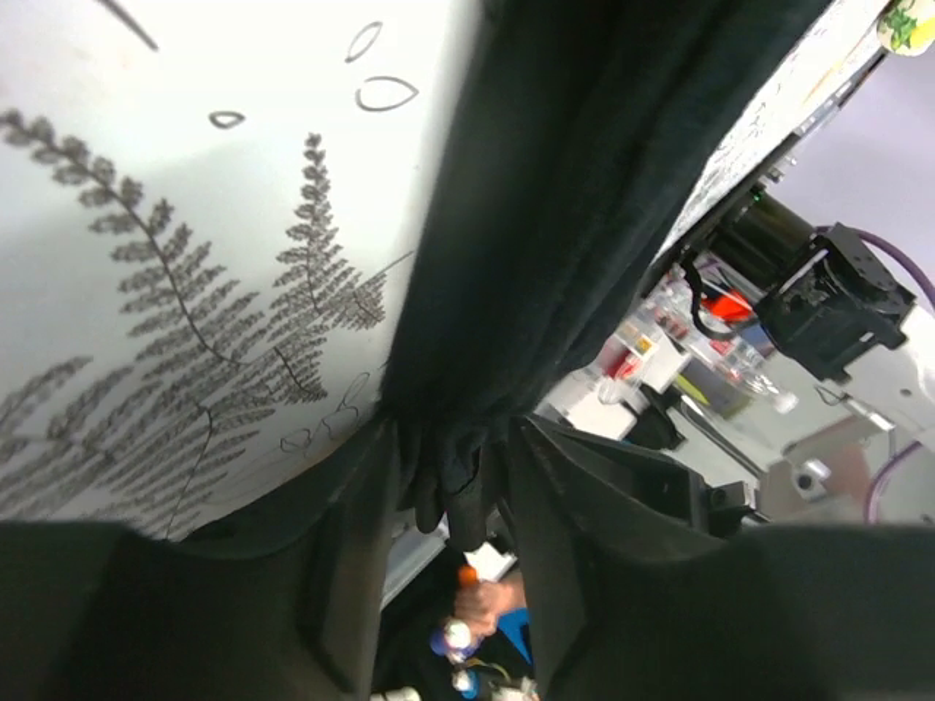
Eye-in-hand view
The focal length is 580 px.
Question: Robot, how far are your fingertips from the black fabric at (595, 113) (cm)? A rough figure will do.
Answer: About 9 cm from the black fabric at (595, 113).

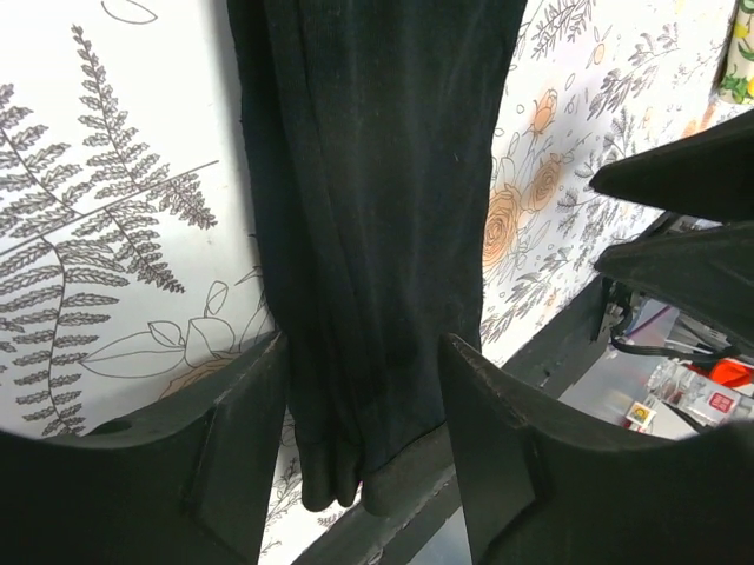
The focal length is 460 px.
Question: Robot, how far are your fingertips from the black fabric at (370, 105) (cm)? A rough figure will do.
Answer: About 7 cm from the black fabric at (370, 105).

